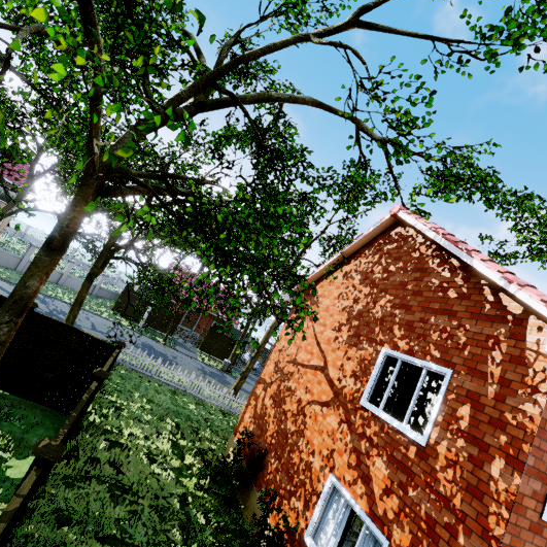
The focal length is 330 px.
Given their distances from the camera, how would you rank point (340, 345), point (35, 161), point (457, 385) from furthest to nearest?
1. point (35, 161)
2. point (340, 345)
3. point (457, 385)

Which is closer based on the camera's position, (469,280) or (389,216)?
(469,280)

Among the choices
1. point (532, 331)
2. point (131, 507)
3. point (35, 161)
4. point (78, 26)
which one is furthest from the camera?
point (35, 161)

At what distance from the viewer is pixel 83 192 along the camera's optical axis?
6.54 meters

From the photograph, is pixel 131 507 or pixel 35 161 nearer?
pixel 131 507

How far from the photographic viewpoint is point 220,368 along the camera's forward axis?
3029cm

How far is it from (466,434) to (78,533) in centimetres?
725

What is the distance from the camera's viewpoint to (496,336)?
5712 mm

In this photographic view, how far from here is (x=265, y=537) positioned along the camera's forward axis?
7676 millimetres

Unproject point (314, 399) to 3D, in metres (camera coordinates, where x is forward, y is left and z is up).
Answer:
(9.50, -1.15, -3.51)

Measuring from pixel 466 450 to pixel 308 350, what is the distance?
6.13m

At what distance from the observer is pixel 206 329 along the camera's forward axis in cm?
3914

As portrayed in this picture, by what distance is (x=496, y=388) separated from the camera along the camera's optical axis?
5323 mm

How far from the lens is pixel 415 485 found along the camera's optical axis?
18.8 feet

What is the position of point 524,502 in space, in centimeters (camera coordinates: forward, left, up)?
(452, -325, -295)

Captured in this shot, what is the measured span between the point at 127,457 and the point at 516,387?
968cm

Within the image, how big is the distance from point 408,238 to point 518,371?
476 centimetres

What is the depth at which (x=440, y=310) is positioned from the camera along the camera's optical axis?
7.02 metres

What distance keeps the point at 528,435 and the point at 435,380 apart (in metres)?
1.91

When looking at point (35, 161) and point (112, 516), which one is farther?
point (35, 161)

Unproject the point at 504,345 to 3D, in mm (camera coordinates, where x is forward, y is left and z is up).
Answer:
(5518, -3736, -1154)

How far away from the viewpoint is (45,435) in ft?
28.6

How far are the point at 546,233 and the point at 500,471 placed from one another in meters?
16.3
